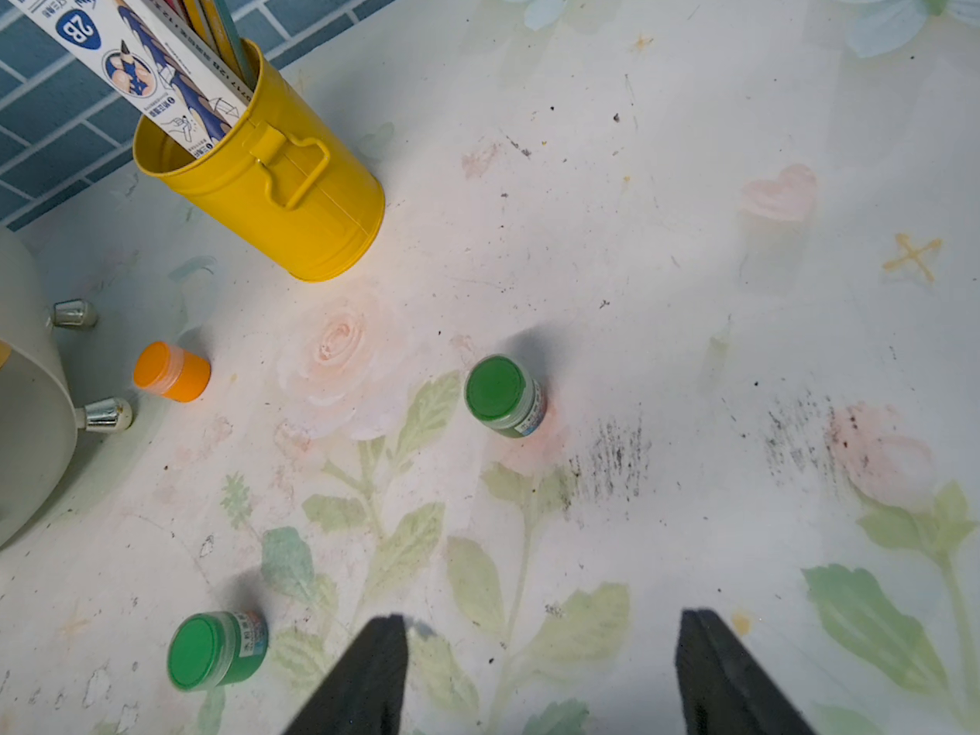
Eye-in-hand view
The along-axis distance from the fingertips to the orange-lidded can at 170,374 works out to 0.247 meters.
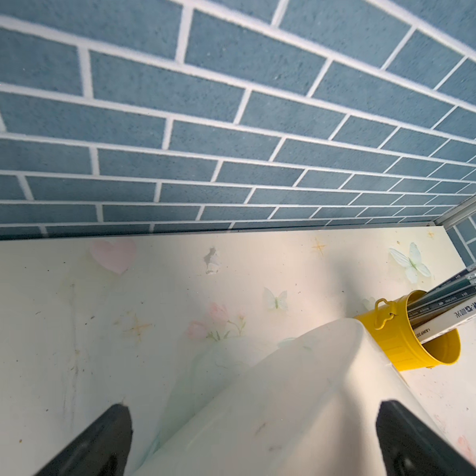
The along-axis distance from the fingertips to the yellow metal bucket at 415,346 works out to 0.188 meters.
